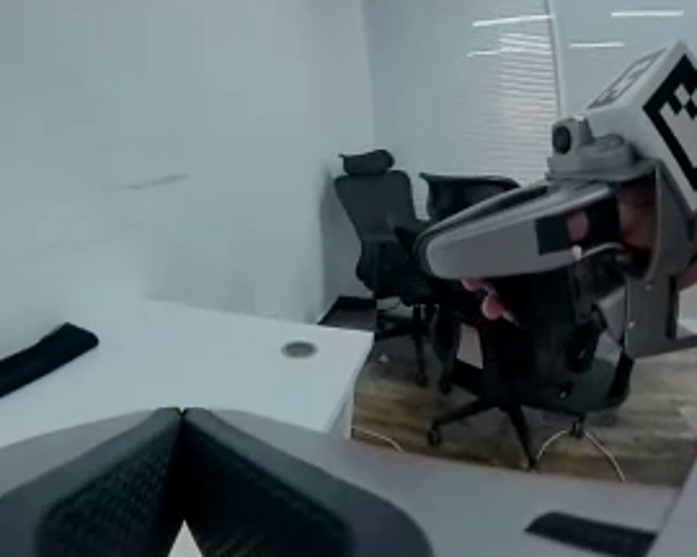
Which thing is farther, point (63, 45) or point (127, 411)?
point (63, 45)

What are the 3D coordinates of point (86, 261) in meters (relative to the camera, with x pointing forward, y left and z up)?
(0.745, 0.580, 0.025)

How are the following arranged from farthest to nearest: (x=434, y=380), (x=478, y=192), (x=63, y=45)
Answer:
1. (x=434, y=380)
2. (x=478, y=192)
3. (x=63, y=45)

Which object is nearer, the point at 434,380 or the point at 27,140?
the point at 27,140

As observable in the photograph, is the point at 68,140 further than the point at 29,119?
Yes

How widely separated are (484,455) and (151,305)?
1345 mm

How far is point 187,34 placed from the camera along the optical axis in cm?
100.8

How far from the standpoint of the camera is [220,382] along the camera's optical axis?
621mm

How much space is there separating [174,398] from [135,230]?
53.3 cm

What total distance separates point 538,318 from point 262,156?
1.501m

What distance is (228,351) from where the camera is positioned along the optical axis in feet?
2.373

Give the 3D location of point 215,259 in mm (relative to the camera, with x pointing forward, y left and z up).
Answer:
(1290, 446, 61)

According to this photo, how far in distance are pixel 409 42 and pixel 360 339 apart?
215.8 cm

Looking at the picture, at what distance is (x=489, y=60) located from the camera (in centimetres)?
220.7

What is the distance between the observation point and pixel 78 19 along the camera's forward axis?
0.613m

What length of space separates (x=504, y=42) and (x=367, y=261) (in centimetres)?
150.7

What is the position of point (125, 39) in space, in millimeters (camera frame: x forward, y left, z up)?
(762, 525, 617)

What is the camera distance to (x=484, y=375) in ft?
4.556

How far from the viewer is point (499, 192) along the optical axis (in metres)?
1.066

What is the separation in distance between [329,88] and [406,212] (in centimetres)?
93.0

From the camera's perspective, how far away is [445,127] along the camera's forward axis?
7.873 ft

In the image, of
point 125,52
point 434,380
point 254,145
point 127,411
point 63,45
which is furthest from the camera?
point 434,380

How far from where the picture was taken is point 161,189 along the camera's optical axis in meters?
0.976
